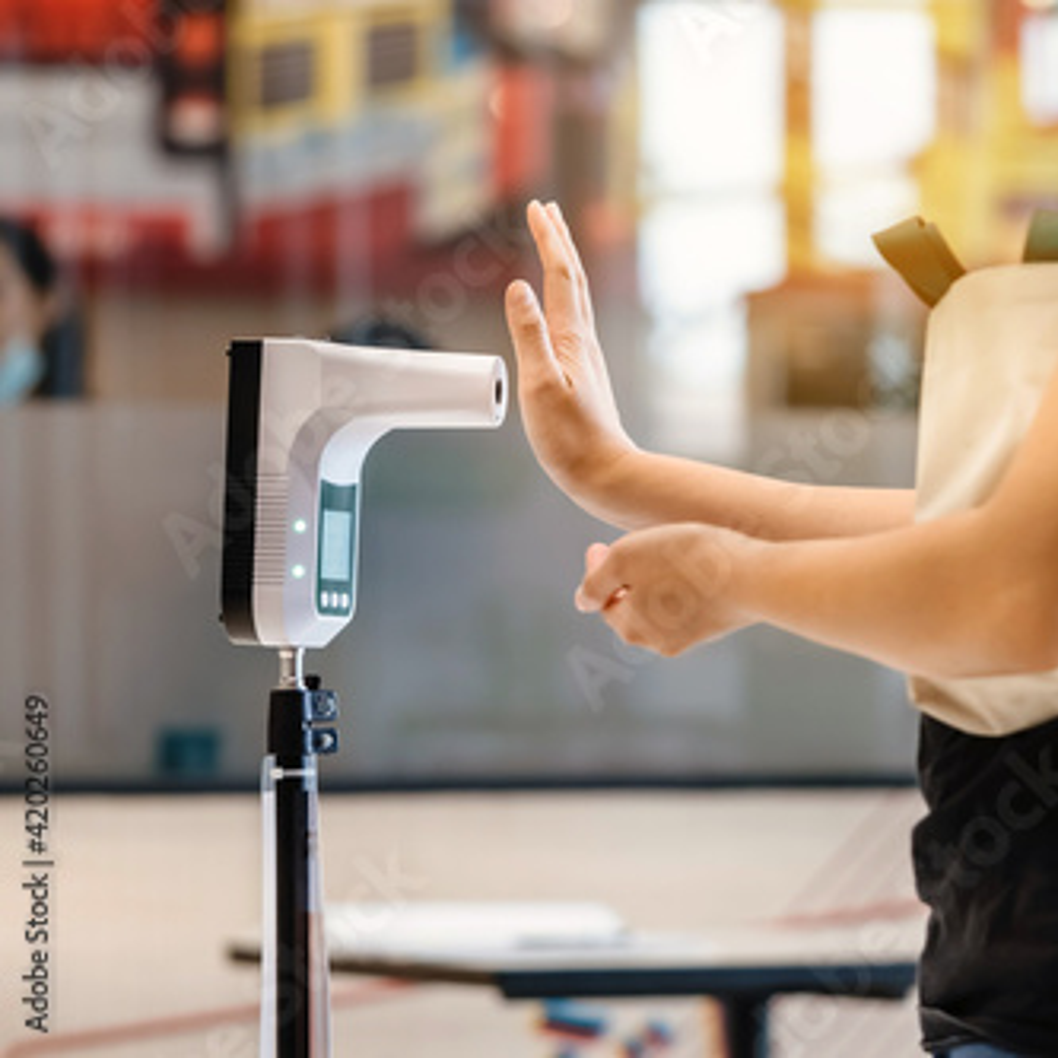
the white plastic casing at (332, 452) depth from viewpoint: 1.79 meters.
the spot at (551, 379) camera range: 1.91 meters.
greater camera distance (the spot at (278, 811), the spot at (992, 557)): The spot at (278, 811).
camera depth of the spot at (1024, 745): 1.59 meters.
d(the spot at (992, 557), the white plastic casing at (332, 452)): 0.46 meters.
estimated 3D distance, the spot at (551, 379) to the spot at (1024, 745): 0.45 meters.
